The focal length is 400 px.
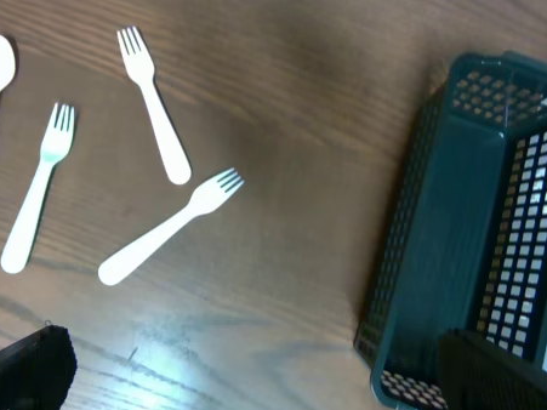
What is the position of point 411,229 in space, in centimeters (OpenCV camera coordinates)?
(11.1, 2.0, 32.3)

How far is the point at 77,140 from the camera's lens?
0.366 m

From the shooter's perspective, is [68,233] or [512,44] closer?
[68,233]

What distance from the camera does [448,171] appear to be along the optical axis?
41.4 cm

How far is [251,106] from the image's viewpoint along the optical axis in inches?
15.54

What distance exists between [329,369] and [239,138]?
23.8 cm

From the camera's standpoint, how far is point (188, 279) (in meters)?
0.366

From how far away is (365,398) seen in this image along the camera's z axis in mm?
376

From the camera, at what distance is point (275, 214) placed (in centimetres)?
38.5

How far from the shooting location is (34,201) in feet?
1.156

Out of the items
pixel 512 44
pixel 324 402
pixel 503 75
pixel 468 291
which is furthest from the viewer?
pixel 512 44

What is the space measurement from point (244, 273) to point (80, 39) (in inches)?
11.06

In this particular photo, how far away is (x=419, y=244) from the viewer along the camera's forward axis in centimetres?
40.0

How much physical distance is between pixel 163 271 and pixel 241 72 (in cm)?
21.1

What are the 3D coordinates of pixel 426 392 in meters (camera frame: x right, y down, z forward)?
(0.128, 0.158, 0.335)

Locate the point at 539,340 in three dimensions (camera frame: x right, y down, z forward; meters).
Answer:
(0.207, 0.105, 0.315)

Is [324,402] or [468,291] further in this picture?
[468,291]

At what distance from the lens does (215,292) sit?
0.368 metres

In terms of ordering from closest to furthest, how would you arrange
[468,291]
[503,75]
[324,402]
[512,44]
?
[503,75]
[324,402]
[468,291]
[512,44]

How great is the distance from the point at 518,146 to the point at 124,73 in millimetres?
401

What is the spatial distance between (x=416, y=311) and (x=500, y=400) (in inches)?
13.32

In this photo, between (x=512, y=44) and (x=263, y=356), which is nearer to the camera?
(x=263, y=356)

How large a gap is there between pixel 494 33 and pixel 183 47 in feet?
1.104
